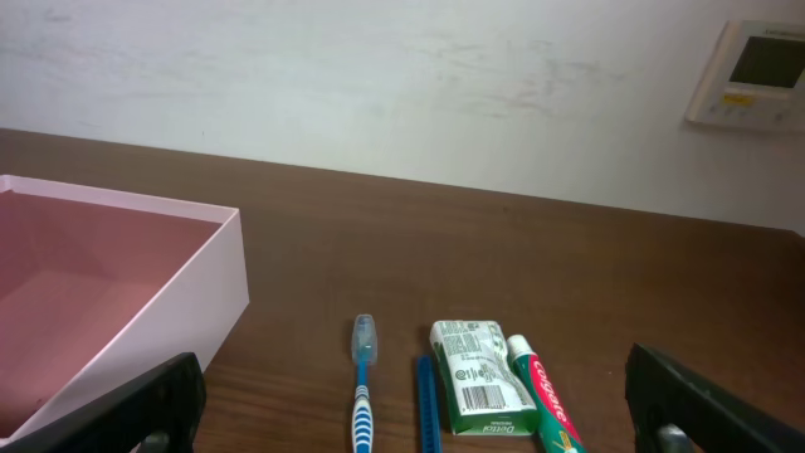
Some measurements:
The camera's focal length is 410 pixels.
1. Which arrow key, left or right, moves a cursor on this image from the toothpaste tube near column 557, row 432 toward the toothbrush near column 365, row 339?
left
2. If I drag the toothpaste tube near column 557, row 432 straight away from the toothbrush near column 365, row 339, which way does it move in the image, right or left?
right
3. For a loop over y counting down from height-1 in top-left-origin pixel coordinates, which is reached first, the toothpaste tube near column 557, row 432 or the toothbrush near column 365, row 339?
the toothpaste tube
